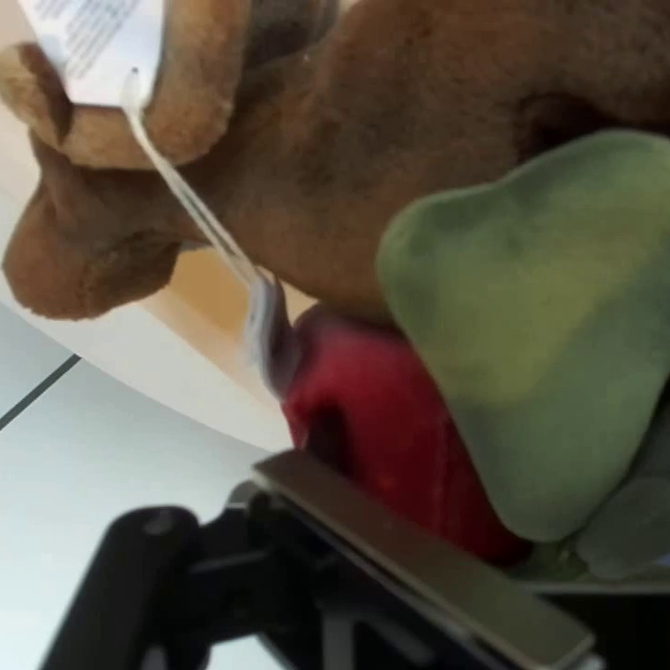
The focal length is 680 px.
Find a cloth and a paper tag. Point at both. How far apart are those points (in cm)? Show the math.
Cloth: at (566, 273), depth: about 10.4 cm
Paper tag: at (98, 35), depth: about 11.9 cm
Offset across the image: about 8.9 cm
Depth offset = 11.9 - 10.4 = 1.5 cm
Total distance = sqrt(offset across the image^2 + depth offset^2) = sqrt(8.9^2 + 1.5^2) = 9.0 cm
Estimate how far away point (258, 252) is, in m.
0.135
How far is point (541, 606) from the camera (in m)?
0.079
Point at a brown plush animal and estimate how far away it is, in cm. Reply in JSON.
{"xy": [313, 136], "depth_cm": 12.3}
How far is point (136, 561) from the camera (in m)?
0.094
